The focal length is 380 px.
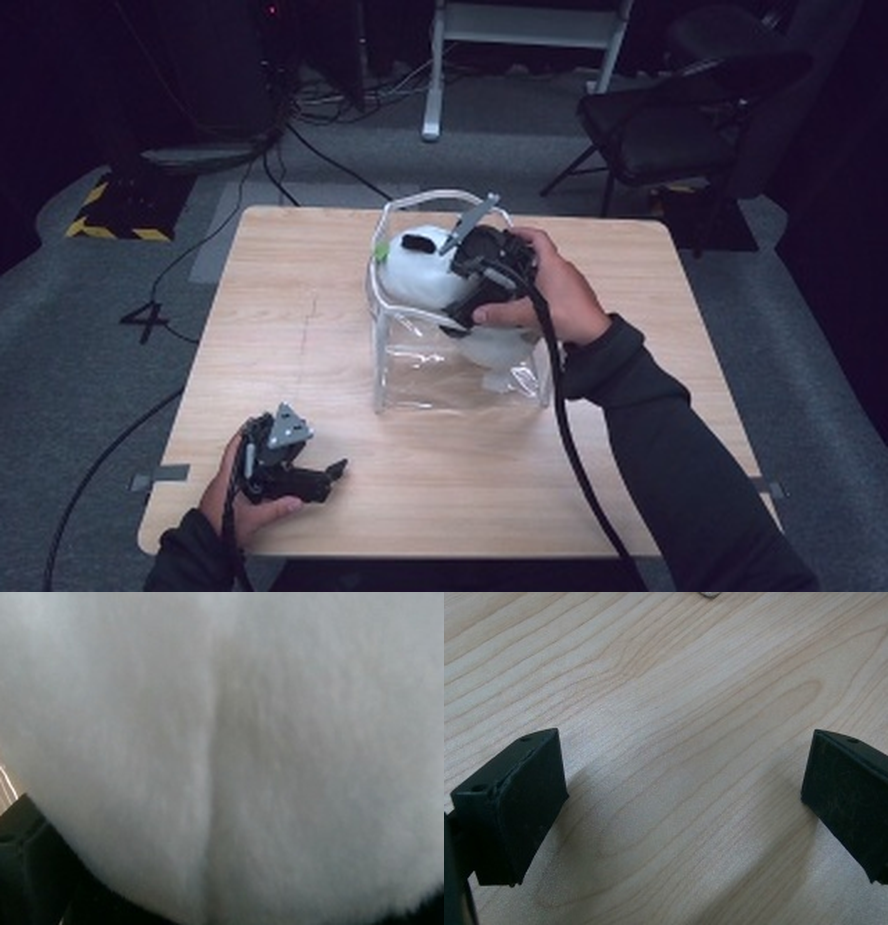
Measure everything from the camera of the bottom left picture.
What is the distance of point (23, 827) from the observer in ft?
0.216

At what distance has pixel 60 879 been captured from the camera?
0.238 ft

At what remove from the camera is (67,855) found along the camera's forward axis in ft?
0.246

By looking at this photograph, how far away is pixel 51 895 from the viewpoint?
7.0cm

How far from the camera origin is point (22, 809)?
0.073 metres

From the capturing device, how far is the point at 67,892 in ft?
0.247
